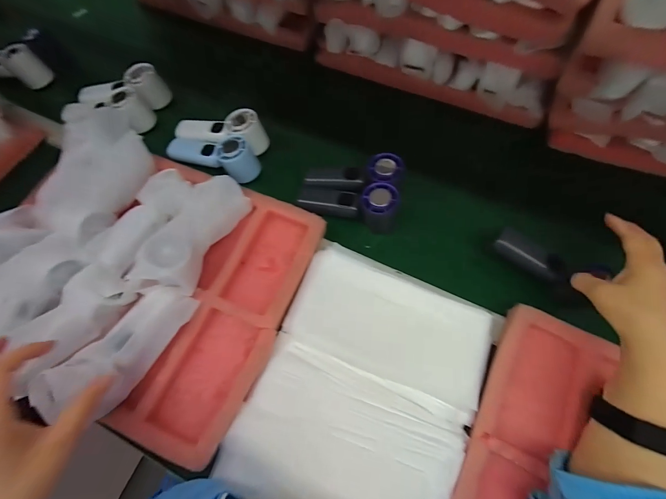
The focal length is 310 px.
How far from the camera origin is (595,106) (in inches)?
18.26

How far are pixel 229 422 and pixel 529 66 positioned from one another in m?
0.658

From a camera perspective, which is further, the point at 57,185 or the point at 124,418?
the point at 57,185

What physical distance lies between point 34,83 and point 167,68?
34.0 centimetres

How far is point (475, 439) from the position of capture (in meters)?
0.339

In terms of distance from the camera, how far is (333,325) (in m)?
0.426

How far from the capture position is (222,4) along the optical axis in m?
0.626

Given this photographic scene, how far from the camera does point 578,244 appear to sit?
0.583 meters

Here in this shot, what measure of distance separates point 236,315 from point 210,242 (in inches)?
4.10

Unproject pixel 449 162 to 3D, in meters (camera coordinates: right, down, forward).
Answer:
(0.283, -0.213, 0.751)

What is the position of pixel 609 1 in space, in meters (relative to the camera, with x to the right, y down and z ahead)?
(0.331, -0.297, 0.369)

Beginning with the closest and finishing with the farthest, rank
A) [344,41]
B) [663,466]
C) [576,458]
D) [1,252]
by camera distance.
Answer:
1. [663,466]
2. [576,458]
3. [1,252]
4. [344,41]

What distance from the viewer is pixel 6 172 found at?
533mm

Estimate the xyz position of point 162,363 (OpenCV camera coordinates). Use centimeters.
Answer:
(-20.6, 13.8, 37.1)

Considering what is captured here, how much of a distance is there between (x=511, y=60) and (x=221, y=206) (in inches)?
19.84

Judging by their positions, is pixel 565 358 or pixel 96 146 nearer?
pixel 565 358

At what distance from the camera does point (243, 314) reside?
1.312ft

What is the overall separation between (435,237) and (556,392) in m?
0.281

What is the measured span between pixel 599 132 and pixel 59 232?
79.5 centimetres

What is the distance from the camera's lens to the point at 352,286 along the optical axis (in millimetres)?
434

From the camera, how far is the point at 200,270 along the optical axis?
1.322 feet

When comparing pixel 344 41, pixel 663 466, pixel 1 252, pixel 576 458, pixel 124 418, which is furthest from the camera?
pixel 344 41

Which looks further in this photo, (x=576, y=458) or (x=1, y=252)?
(x=1, y=252)
